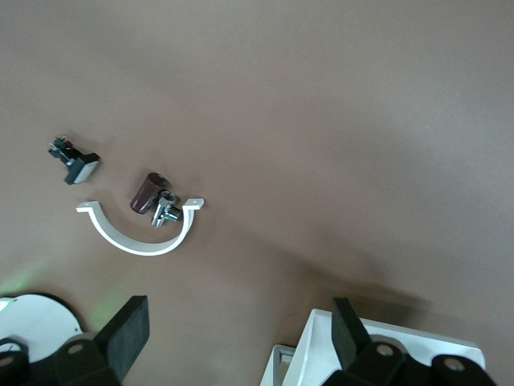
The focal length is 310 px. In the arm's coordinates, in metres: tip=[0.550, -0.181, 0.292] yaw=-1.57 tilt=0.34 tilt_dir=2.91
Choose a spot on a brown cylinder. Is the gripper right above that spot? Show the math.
Brown cylinder: pixel (154, 184)
Where the gripper would land: (268, 154)
Error right in the image ≈ -0.162 m
Error up in the image ≈ -0.039 m
Image right, in the arm's axes = (cos(yaw), sin(yaw)) = (cos(-1.57), sin(-1.57)) = (0.001, -1.000)
Image up, in the arm's axes = (-sin(yaw), cos(yaw)) = (1.000, 0.001)
Move = error right × image right + error up × image up = -0.162 × (0.001, -1.000) + (-0.039) × (1.000, 0.001) = (-0.039, 0.162) m
Target = tip + move = (0.550, -0.181) + (-0.039, 0.162) = (0.511, -0.019) m
Length of the move = √((-0.039)² + 0.162²) = 0.167 m
Lined up (within 0.02 m)? 0.167 ≥ 0.02, so no
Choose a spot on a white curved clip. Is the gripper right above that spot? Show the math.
White curved clip: pixel (131, 245)
Where the gripper would land: (268, 154)
Error right in the image ≈ -0.227 m
Error up in the image ≈ -0.154 m
Image right, in the arm's axes = (cos(yaw), sin(yaw)) = (cos(-1.57), sin(-1.57)) = (0.001, -1.000)
Image up, in the arm's axes = (-sin(yaw), cos(yaw)) = (1.000, 0.001)
Move = error right × image right + error up × image up = -0.227 × (0.001, -1.000) + (-0.154) × (1.000, 0.001) = (-0.154, 0.227) m
Target = tip + move = (0.550, -0.181) + (-0.154, 0.227) = (0.396, 0.046) m
Length of the move = √((-0.154)² + 0.227²) = 0.274 m
Lined up (within 0.02 m)? 0.274 ≥ 0.02, so no
